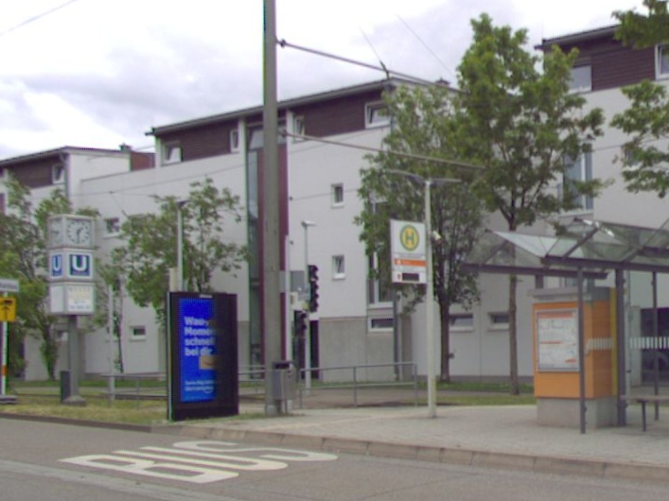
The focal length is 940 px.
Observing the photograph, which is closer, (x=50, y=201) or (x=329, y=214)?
(x=329, y=214)

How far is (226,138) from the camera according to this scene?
41.8 m

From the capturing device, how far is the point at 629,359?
12.5 m

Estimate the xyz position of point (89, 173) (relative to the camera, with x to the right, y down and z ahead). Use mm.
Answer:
(-11653, -3549, 50260)

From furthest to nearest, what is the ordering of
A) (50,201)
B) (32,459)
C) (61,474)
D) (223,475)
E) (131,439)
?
(50,201), (131,439), (32,459), (61,474), (223,475)

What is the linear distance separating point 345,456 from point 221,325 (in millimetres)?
6451

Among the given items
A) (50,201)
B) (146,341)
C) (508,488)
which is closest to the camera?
(508,488)

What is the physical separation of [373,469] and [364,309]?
24.5m

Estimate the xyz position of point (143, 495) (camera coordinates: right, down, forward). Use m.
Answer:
(-2.07, 2.66, 10.92)

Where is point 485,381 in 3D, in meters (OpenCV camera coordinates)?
(5.26, 4.45, 32.66)

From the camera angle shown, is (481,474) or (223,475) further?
(223,475)

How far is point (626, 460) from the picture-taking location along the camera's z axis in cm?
976

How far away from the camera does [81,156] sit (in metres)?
50.0

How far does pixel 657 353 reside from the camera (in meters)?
13.4

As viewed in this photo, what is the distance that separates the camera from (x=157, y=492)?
436 inches

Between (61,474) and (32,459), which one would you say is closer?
(61,474)

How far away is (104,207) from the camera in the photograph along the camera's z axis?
159 ft

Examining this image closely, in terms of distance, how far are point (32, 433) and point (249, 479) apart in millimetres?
9451

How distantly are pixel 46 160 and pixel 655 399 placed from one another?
42465 millimetres

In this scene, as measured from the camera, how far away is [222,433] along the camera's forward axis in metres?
15.6

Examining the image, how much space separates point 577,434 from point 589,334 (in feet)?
4.56

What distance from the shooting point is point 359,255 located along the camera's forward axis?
36363 mm

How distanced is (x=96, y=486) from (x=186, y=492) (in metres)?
1.44
